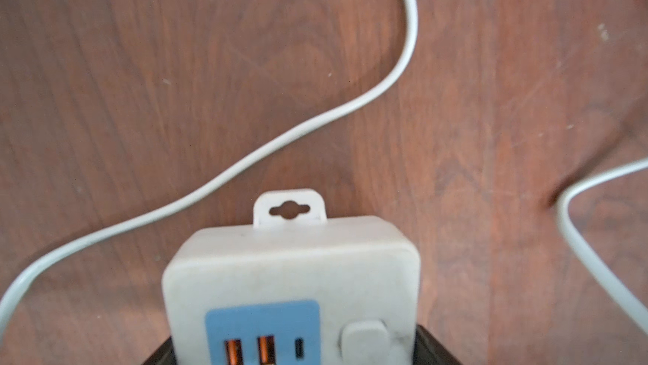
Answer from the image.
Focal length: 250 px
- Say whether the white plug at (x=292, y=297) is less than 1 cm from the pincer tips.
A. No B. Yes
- A.
